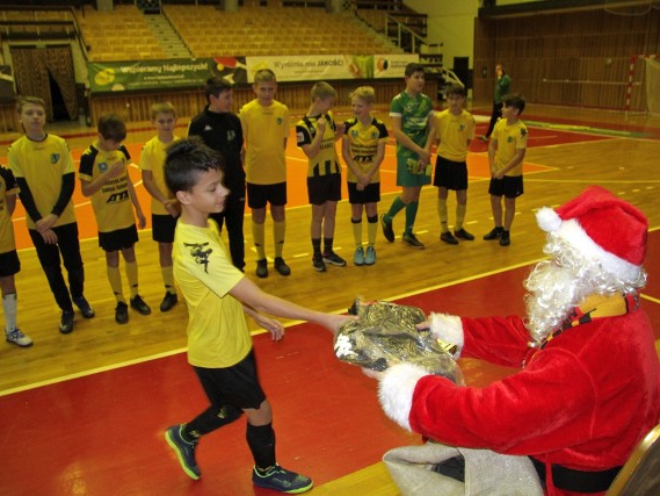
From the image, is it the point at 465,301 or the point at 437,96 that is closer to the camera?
the point at 465,301

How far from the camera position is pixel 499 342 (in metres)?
2.14

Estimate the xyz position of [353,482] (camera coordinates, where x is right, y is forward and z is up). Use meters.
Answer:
(0.12, 2.87, -1.24)

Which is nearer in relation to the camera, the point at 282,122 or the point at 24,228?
the point at 282,122

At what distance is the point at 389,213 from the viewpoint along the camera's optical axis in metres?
6.92

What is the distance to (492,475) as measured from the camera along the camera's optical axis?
173cm

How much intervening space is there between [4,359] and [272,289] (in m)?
2.37

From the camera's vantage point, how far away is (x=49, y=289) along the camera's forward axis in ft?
18.6

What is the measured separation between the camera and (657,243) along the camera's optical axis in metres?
6.44

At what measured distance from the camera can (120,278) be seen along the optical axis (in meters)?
5.03

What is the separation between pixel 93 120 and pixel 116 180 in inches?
599

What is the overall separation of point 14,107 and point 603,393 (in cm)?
1905

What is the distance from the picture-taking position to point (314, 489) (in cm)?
286

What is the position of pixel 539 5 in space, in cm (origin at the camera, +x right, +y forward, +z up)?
(841, 2167, 971)

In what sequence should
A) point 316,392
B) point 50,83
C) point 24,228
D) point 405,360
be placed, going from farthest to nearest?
1. point 50,83
2. point 24,228
3. point 316,392
4. point 405,360

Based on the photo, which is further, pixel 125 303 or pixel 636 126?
pixel 636 126

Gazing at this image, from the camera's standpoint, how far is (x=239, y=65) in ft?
65.0

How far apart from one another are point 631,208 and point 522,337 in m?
0.67

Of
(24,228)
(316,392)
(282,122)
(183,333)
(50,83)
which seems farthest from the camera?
(50,83)

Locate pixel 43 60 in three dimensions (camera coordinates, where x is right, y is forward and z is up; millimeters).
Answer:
(-10655, 20385, 6946)

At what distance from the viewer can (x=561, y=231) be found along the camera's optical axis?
1.72 meters

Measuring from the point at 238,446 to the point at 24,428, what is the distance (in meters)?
1.39

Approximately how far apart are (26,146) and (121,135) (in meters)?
0.74
